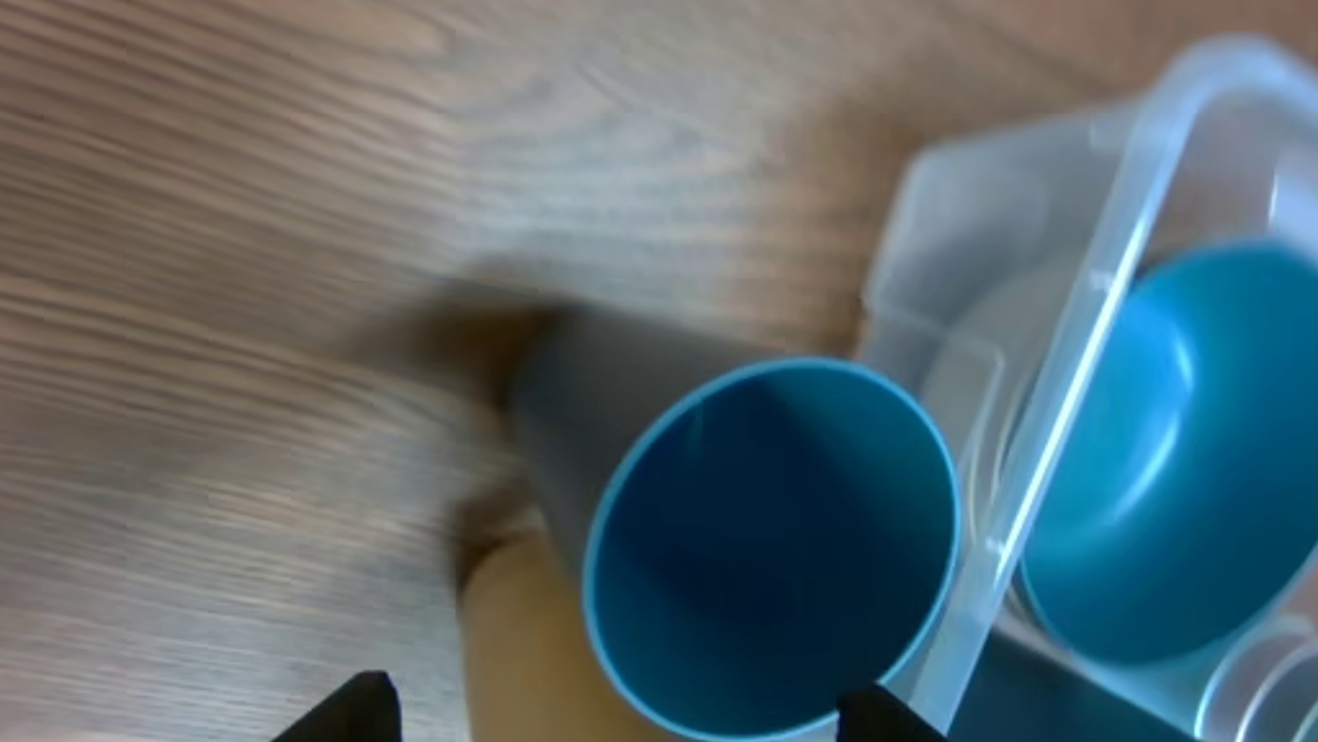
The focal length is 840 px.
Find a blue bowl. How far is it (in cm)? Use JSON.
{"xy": [1206, 467], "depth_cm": 37.3}
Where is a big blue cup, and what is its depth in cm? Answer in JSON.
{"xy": [742, 477], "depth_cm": 28.7}
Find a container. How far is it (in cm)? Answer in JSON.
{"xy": [1247, 153], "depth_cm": 26.6}
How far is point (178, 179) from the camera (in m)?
0.279
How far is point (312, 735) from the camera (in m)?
0.076
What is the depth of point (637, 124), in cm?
32.0
